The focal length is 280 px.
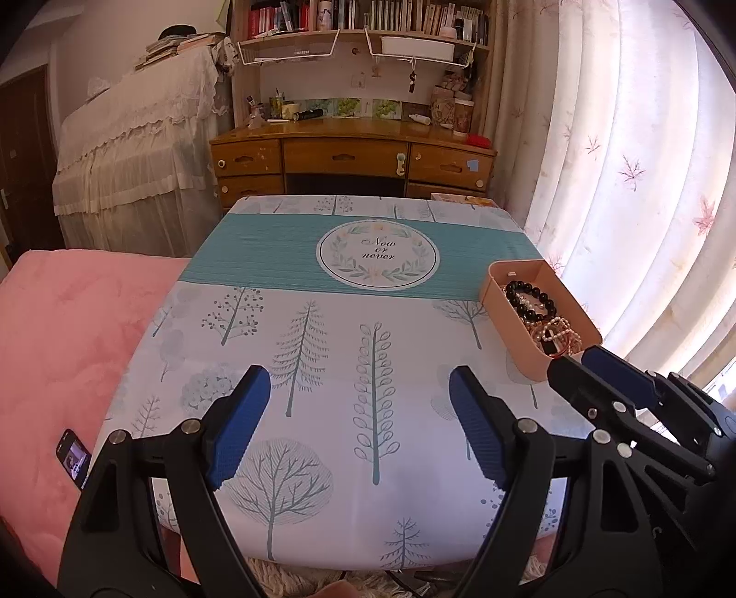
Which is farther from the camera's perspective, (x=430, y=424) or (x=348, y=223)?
(x=348, y=223)

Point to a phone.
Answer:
(74, 460)

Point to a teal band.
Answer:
[275,257]

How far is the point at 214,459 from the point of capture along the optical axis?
6.2 centimetres

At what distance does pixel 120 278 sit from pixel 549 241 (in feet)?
3.968

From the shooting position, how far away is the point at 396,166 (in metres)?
1.020

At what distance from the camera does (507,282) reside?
0.403 metres

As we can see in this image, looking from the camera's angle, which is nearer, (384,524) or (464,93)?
(384,524)

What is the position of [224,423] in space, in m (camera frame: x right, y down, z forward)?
(-0.043, 0.043, 0.075)

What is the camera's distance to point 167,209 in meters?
1.090

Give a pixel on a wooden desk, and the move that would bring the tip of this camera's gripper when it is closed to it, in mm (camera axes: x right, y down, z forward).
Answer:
(349, 156), offset (-44, -549, 886)

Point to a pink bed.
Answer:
[69,345]

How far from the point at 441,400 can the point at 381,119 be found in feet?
4.840

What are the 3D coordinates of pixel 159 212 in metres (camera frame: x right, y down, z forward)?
(-0.991, -0.372, 1.100)

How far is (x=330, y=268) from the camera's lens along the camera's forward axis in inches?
17.02

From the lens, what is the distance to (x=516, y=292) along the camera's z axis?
0.397m

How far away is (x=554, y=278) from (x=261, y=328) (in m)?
0.434

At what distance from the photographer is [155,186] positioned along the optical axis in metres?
1.007

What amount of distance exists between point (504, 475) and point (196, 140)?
146.0 cm

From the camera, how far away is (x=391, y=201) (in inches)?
24.77
